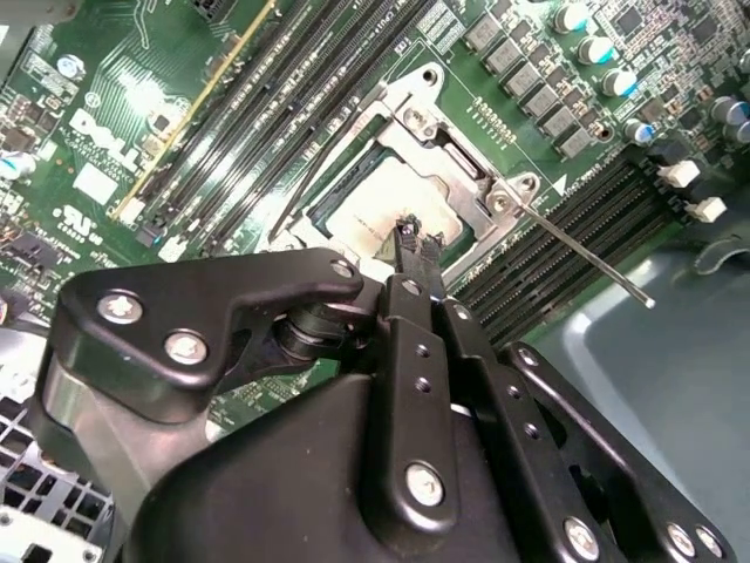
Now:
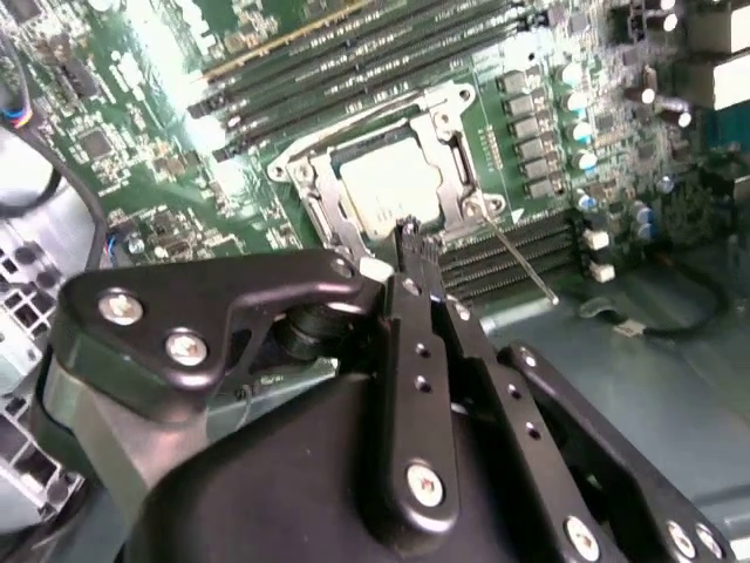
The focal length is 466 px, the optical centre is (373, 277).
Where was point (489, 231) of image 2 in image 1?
[531, 220]
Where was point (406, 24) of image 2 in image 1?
[321, 31]
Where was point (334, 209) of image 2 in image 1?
hidden
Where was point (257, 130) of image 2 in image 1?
[223, 223]
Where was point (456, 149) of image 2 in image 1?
[448, 144]
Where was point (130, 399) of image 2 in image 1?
on the gripper
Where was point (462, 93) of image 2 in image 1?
[426, 75]
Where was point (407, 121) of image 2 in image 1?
[375, 140]
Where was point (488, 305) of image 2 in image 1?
[570, 301]
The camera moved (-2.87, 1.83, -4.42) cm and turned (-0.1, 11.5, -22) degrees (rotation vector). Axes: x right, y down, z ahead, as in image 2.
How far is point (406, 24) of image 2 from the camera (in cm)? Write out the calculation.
Same point in image 1: (321, 31)
Lens distortion: small
Without the rotation = (321, 31) rotated by (0.1, -11.5, 22) degrees = (326, 5)
Shift in x = 326 - 406 = -80 px
Pixels from centre = 326 - 373 = -47 px
Depth = (focal length · move right - pixels from centre · move ahead) / shift = (466 · (-2.87) - (-47) · (-4.42)) / (-80) = (-1337.42 - 207.74) / (-80) = -1545.16 / (-80) = 19.3 cm
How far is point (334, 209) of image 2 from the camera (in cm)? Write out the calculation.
Same point in image 1: hidden, so can't triangulate
Estimated depth ≈ 22.7 cm
